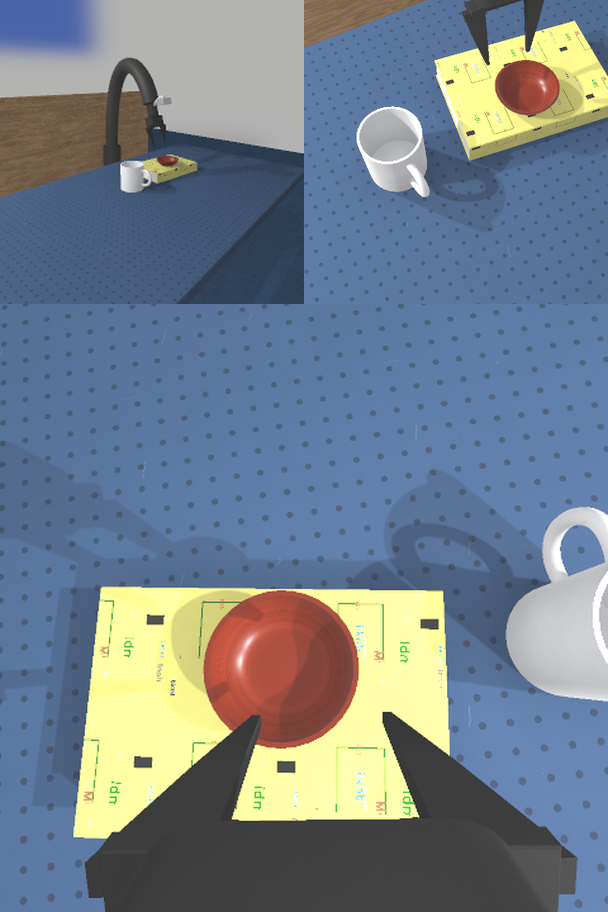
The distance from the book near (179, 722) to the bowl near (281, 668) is 7.0 cm.
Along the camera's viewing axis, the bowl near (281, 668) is 22.5 cm out.
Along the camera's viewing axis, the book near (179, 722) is 22.7 cm out.
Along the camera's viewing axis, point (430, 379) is 29.6 cm out.
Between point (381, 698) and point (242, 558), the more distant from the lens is point (242, 558).
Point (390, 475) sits 28.4 cm from the camera.
